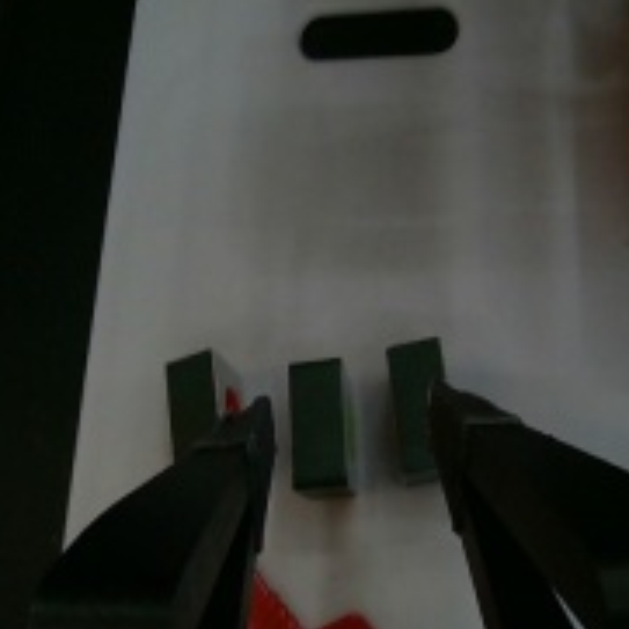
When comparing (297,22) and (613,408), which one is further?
(297,22)

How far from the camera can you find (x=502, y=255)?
0.231m

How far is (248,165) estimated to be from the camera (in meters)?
0.257

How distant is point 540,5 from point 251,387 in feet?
0.619

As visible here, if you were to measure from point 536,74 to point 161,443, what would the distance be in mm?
208

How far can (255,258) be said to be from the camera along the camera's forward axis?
0.805 feet

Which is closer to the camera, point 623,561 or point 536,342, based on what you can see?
point 623,561

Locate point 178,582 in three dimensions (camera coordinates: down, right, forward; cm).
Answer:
(2.7, -1.8, 7.3)

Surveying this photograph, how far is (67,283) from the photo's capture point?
0.836 ft

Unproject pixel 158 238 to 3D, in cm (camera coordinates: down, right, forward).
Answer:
(-2.6, -7.2, 25.4)

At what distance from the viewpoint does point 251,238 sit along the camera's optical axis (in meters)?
0.248

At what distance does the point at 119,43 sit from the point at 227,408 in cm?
16.3

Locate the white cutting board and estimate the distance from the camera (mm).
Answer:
(404, 224), 240 mm

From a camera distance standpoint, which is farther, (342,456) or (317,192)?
(317,192)

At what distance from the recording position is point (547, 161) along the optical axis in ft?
0.782

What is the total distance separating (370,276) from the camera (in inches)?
9.32

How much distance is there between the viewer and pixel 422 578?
206 millimetres

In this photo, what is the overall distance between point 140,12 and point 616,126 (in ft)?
0.765
